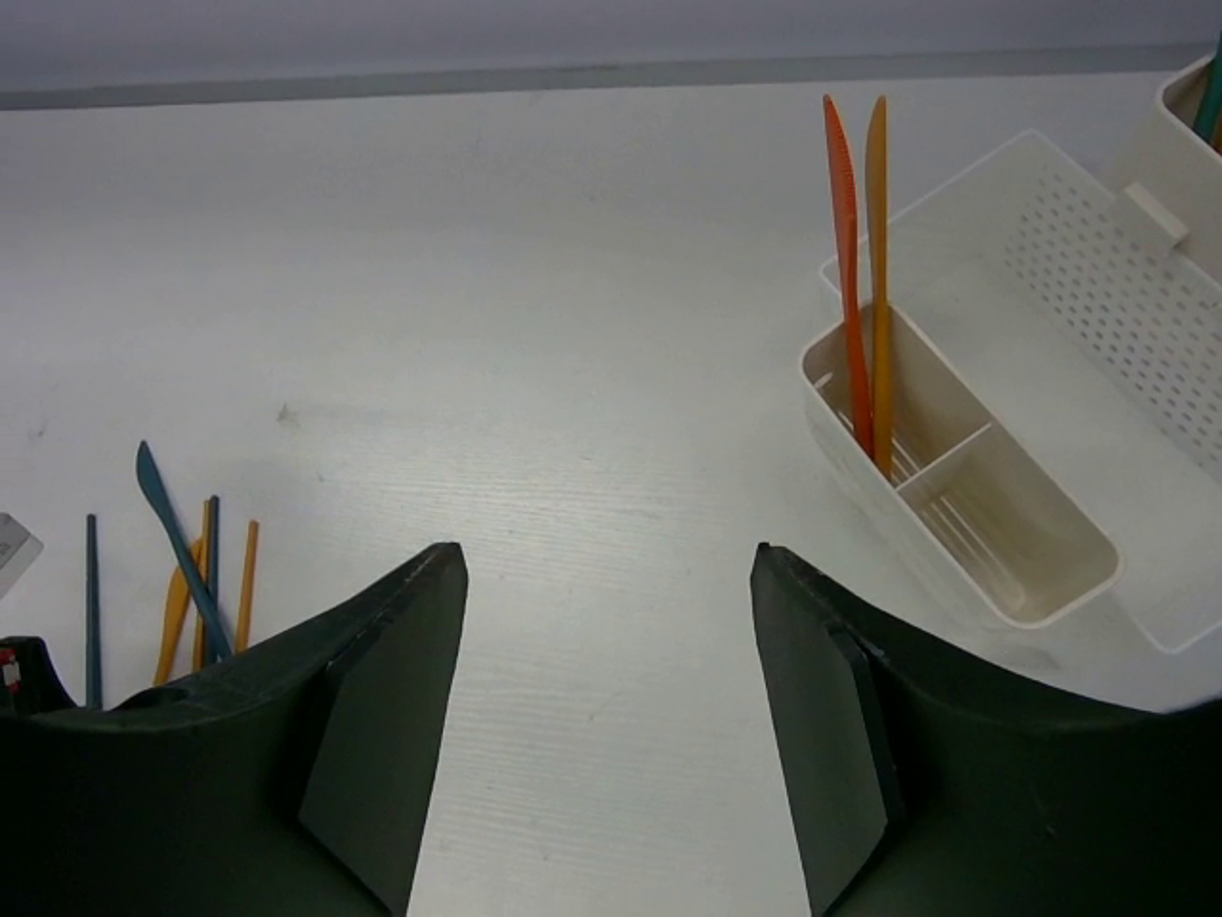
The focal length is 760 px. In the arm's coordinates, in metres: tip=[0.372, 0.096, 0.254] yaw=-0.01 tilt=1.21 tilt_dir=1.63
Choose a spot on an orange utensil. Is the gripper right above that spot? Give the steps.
Orange utensil: at (837, 144)
Going straight down, the gripper lands at: (705, 665)
Offset right in the image: about 0.065 m
Offset up in the image: about 0.146 m
Image right, in the arm's axes = (cos(yaw), sin(yaw)) = (cos(-0.01), sin(-0.01)) = (1.000, -0.010)
Image up, in the arm's axes = (-sin(yaw), cos(yaw)) = (0.010, 1.000)
Move = offset right * image right + offset up * image up = 0.065 * (1.000, -0.010) + 0.146 * (0.010, 1.000) = (0.066, 0.145) m
New position = tip + move = (0.372, 0.096) + (0.066, 0.145) = (0.438, 0.241) m
Distance to move = sqrt(0.066^2 + 0.145^2) = 0.159 m
Lined up (within 0.02 m)? 0.159 >= 0.02, so no
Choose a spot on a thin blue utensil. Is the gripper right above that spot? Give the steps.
Thin blue utensil: at (149, 482)
Going straight down, the gripper lands at: (705, 665)
Offset right in the image: about -0.353 m
Offset up in the image: about 0.118 m
Image right, in the arm's axes = (cos(yaw), sin(yaw)) = (cos(-0.01), sin(-0.01)) = (1.000, -0.010)
Image up, in the arm's axes = (-sin(yaw), cos(yaw)) = (0.010, 1.000)
Move = offset right * image right + offset up * image up = -0.353 * (1.000, -0.010) + 0.118 * (0.010, 1.000) = (-0.352, 0.122) m
New position = tip + move = (0.372, 0.096) + (-0.352, 0.122) = (0.020, 0.218) m
Distance to move = sqrt((-0.352)^2 + 0.122^2) = 0.373 m
Lined up (within 0.02 m)? 0.373 >= 0.02, so no
